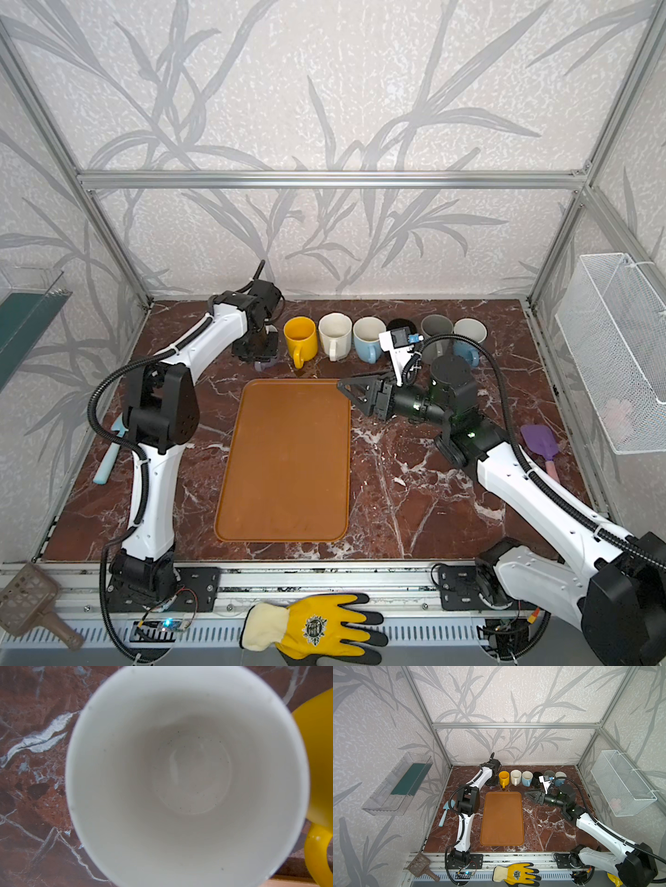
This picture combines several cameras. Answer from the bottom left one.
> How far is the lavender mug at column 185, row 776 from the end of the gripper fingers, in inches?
2.9
